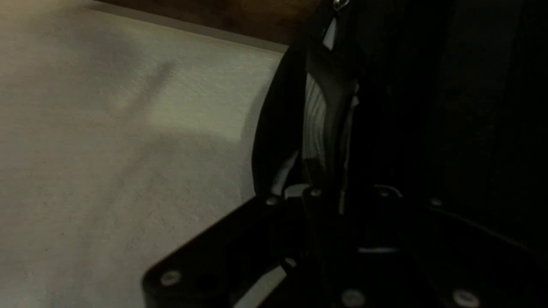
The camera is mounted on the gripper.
**How far away does the spot at [145, 172] sit from the point where this was shot?**
Around 0.300 m

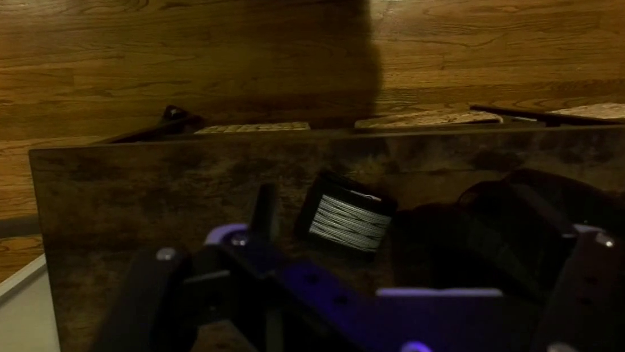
**How far away does the spot at [599, 184] sit from the point where this was shot?**
Around 0.568 m

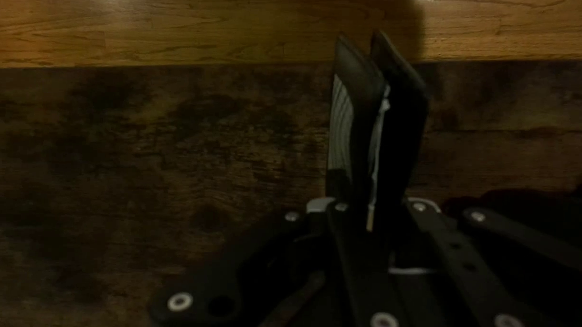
**How far away does the spot at [561, 6] sit from the point where this was shot?**
Around 0.238 m

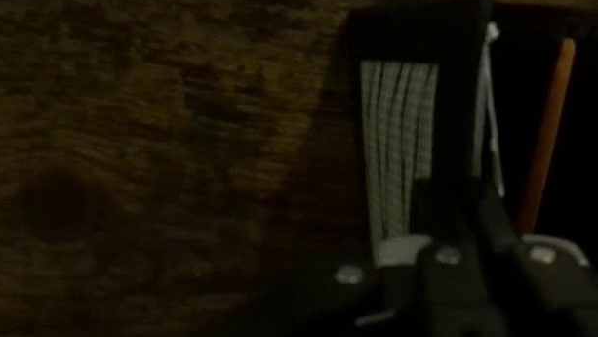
**How far away does the spot at [180, 192] sit from the point where this was shot?**
Around 0.251 m

